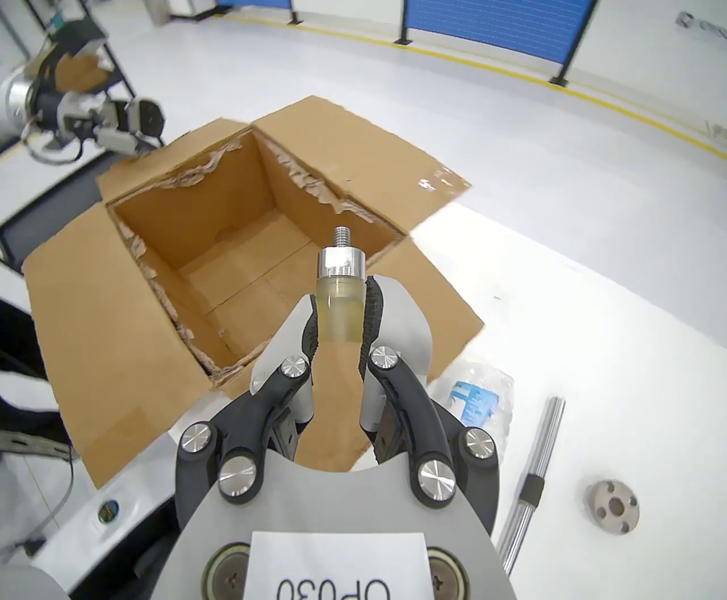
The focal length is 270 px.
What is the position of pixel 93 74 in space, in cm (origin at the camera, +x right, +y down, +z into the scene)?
(-78.8, -68.0, 78.9)

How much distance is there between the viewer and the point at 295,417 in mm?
84

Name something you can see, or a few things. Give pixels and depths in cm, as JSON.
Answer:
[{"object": "plastic bottle", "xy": [480, 392], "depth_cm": 30.4}, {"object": "yellowish translucent cylinder", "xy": [339, 296], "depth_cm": 11.9}]

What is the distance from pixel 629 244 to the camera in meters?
1.209

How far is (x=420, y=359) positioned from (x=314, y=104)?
46.0cm

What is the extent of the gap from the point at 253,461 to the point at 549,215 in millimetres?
1691

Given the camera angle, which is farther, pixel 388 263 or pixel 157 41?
pixel 157 41

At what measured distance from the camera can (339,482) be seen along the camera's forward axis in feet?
0.196

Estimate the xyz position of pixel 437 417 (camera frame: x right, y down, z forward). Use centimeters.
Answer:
(2.3, 3.3, 7.1)

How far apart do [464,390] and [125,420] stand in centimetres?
32.6

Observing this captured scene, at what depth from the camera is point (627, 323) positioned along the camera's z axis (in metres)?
0.386

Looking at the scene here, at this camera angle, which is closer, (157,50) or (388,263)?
(388,263)

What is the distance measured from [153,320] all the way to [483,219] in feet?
1.716

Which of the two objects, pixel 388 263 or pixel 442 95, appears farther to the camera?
pixel 442 95

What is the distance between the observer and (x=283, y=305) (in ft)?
1.391

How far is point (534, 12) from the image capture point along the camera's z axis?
1.805m

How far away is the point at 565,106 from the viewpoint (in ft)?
5.977

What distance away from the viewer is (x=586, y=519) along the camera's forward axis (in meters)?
0.278
